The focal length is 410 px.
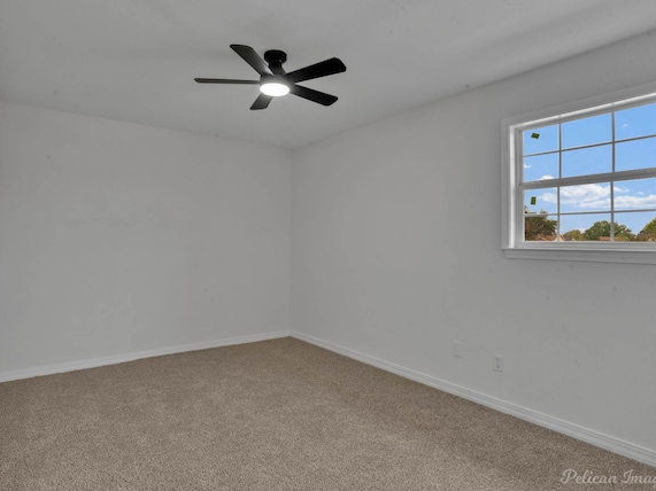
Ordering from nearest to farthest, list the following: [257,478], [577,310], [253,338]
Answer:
[257,478] → [577,310] → [253,338]

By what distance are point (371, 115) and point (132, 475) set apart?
3.38m

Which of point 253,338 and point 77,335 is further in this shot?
point 253,338

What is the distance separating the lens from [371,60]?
2793 mm

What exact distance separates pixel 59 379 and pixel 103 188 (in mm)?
1822

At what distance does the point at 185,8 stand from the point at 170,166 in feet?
8.11

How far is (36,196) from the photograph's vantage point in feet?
12.1

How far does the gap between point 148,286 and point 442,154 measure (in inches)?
127

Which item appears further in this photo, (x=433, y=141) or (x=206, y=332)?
(x=206, y=332)

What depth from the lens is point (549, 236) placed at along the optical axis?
2897mm

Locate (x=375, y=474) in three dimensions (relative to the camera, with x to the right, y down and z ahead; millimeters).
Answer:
(249, 1215, 2161)

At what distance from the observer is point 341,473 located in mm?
2166

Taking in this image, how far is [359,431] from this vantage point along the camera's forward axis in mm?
2637

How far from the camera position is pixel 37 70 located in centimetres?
293

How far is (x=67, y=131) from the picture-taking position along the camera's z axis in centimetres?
383

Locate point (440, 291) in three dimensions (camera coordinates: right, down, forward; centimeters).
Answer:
(96, 40, 349)

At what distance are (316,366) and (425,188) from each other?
2.00m

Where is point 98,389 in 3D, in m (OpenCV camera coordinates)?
(-1.89, 1.19, 3.32)

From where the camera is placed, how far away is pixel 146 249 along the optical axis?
4.29 meters

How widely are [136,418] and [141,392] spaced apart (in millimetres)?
502

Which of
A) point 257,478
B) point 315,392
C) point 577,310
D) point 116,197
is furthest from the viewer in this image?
point 116,197

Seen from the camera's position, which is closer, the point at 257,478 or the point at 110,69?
the point at 257,478

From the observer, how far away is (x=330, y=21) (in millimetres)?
2307
